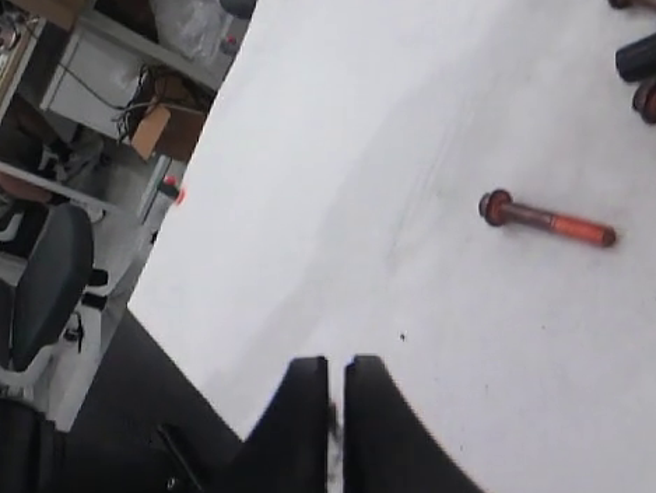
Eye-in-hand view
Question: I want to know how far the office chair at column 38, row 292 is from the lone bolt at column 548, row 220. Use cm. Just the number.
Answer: 217.7

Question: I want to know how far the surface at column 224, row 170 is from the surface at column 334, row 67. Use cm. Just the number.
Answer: 16.7

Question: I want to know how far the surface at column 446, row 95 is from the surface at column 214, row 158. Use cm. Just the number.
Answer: 32.1

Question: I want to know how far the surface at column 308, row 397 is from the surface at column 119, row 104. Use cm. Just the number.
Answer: 261.9

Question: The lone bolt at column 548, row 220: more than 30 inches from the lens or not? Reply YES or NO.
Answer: NO.

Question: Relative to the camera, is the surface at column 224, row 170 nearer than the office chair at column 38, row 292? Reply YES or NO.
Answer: YES.

